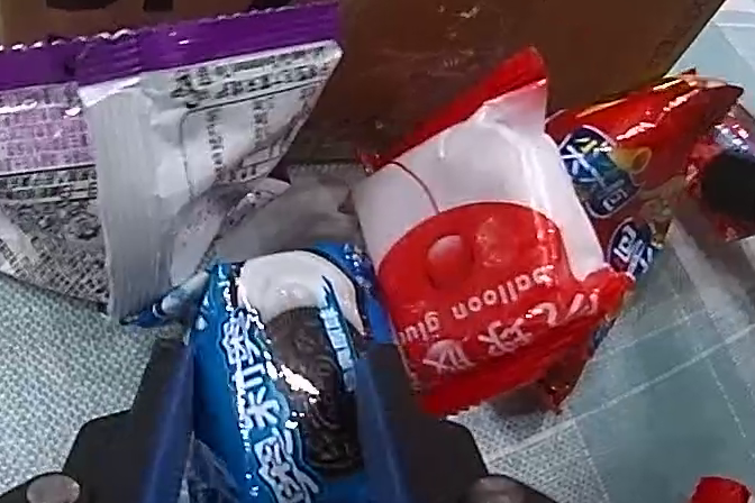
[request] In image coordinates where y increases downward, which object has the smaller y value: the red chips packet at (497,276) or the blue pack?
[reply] the red chips packet
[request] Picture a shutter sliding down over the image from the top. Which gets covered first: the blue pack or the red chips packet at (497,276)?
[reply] the red chips packet
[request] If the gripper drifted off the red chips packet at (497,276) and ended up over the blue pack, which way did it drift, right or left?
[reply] left
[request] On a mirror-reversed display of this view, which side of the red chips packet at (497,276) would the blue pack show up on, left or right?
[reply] right
